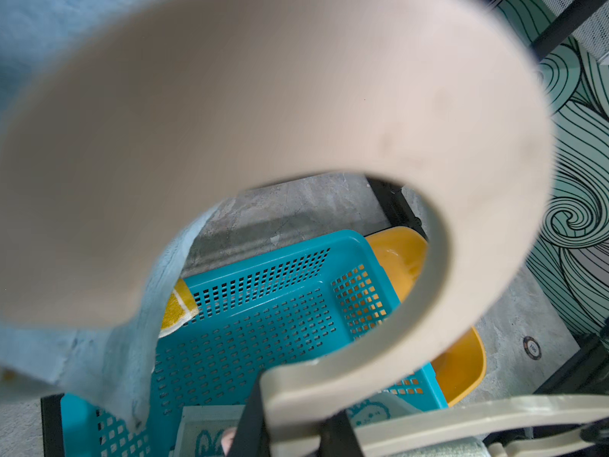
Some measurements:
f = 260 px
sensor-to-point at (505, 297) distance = 21.8 inches.
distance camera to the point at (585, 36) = 18.1 inches.
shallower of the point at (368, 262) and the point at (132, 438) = The point at (132, 438).
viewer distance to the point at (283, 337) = 14.7 inches.
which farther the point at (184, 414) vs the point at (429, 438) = The point at (184, 414).
